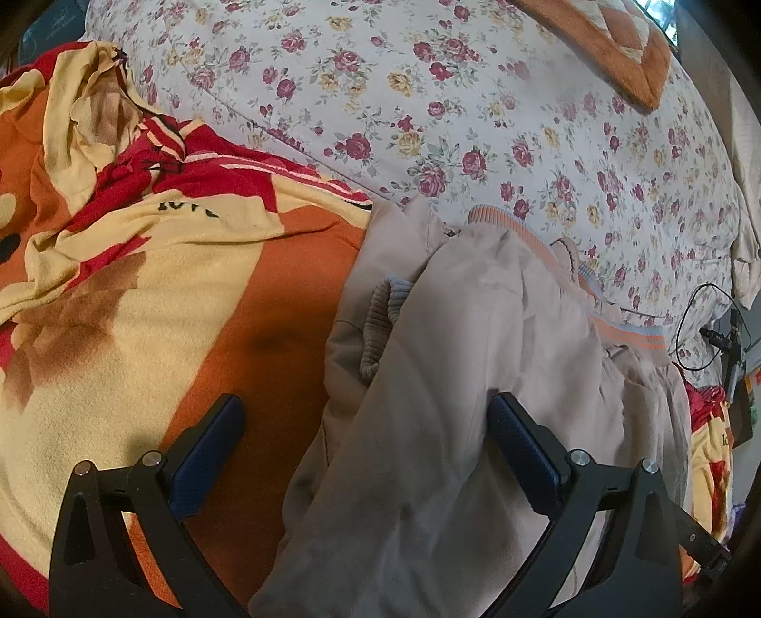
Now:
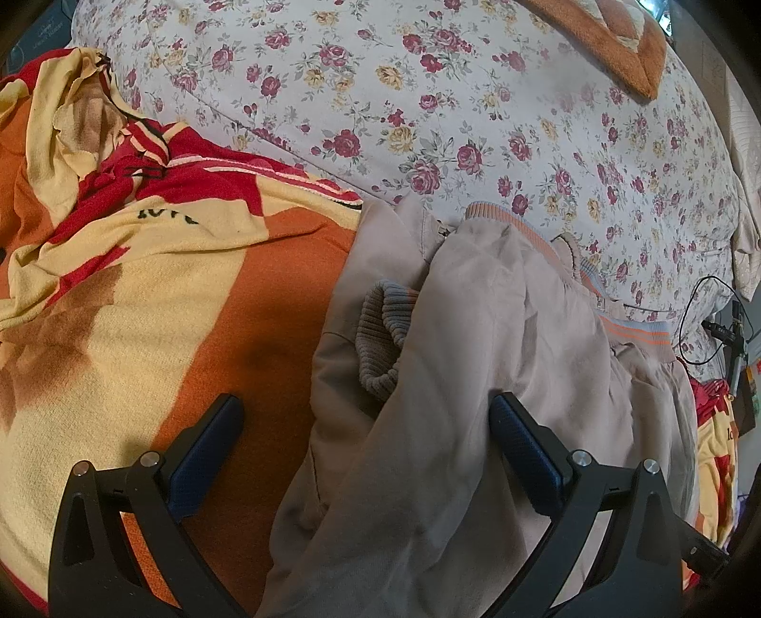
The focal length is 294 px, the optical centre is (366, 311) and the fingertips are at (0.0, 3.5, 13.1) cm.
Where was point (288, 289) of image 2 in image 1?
[303, 280]
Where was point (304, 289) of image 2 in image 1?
[317, 281]
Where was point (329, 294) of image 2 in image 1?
[341, 286]
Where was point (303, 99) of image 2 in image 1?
[317, 102]
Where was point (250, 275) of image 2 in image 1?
[267, 266]
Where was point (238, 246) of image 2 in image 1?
[255, 240]
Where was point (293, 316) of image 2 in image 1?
[308, 305]
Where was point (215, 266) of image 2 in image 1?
[234, 257]
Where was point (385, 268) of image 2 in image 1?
[393, 265]
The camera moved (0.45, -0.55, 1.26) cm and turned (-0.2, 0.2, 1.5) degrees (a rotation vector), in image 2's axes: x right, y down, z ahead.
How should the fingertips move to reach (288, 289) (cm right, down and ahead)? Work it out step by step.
Match in image 1: (303, 280)
Lens distortion: small
With the camera's turn undone = (303, 280) rotated by (0.2, -0.2, -1.5) degrees = (301, 281)
Parallax in x = 301 − 288 = 13 px
Pixels from centre = 301 − 366 = -65 px
Depth = (focal length × move right − pixels from centre × move ahead) / parallax = (294 × 0.45 − (-65) × 1.26) / 13 = (132.3 − (-81.9)) / 13 = 214.2 / 13 = 16.5 cm
Right of the camera = (x − centre x) × depth / focal length = (288 − 366) × 16.5 / 294 = -4.4 cm
Down from the camera = (y − centre y) × depth / focal length = (289 − 311) × 16.5 / 294 = -1.2 cm
Offset = (right, down, depth) − fingertips = (-4.4, -1.2, 16.5) − (0.0, 3.5, 13.1) = (-4.4, -4.7, 3.4) cm
Is that point where the fingertips would close? no
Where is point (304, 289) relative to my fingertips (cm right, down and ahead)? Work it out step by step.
Match in image 1: (317, 281)
Lens distortion: too large to triangulate
Estimated depth ≈ 16.3 cm
Right of the camera = (x − centre x) × depth / focal length = (304 − 366) × 16.3 / 294 = -3.4 cm
Down from the camera = (y − centre y) × depth / focal length = (289 − 311) × 16.3 / 294 = -1.2 cm
Offset = (right, down, depth) − fingertips = (-3.4, -1.2, 16.3) − (0.0, 3.5, 13.1) = (-3.4, -4.7, 3.2) cm
Is that point where the fingertips would close? no
